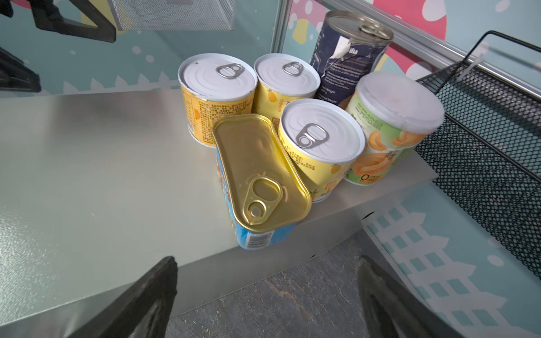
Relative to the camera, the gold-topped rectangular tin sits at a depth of 0.13 m.
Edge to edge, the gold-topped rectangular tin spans 0.05 m.
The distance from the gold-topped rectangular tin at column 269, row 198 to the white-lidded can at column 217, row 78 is 0.12 m.
